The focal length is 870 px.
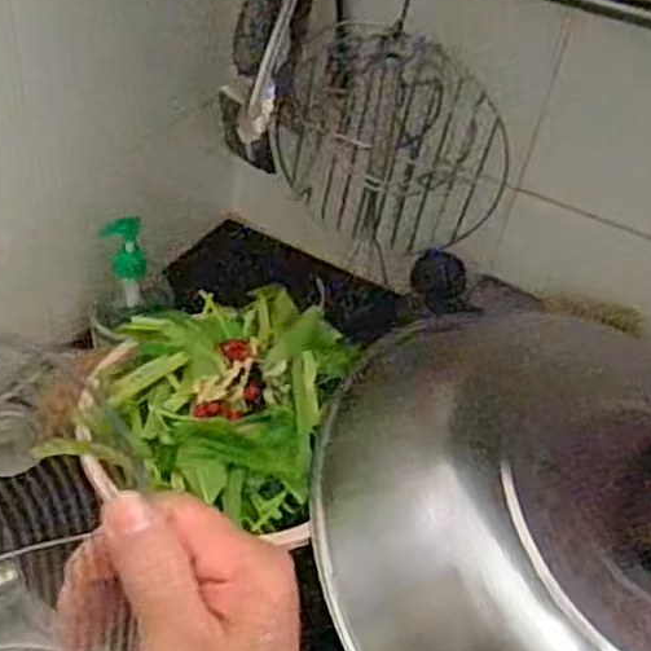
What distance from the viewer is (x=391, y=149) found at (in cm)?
86.5

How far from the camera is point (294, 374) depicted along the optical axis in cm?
65.5

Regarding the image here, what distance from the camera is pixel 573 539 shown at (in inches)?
32.34

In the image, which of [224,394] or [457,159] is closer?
[224,394]

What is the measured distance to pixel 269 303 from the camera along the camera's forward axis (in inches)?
28.96

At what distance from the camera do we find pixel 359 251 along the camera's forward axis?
94.6cm

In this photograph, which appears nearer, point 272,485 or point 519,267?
point 272,485

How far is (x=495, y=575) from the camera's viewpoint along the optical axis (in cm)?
57.8

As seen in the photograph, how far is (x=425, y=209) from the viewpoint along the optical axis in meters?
0.884

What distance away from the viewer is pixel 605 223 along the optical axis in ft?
2.833

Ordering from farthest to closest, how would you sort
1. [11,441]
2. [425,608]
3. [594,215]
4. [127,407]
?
[594,215]
[11,441]
[127,407]
[425,608]

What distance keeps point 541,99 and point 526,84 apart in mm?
19

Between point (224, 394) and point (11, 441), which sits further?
point (11, 441)

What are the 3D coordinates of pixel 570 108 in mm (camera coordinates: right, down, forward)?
(218, -195, 822)

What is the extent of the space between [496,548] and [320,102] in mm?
487

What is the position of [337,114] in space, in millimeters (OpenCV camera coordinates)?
(10, -208, 875)

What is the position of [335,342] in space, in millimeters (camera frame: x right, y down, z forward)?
(7, 14, 701)

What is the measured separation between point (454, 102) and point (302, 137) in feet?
0.553

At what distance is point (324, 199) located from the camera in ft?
3.050

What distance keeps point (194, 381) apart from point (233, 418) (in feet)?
0.132

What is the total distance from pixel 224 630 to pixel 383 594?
1.047ft

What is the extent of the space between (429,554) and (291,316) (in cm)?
23.0

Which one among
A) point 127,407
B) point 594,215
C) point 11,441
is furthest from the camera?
point 594,215
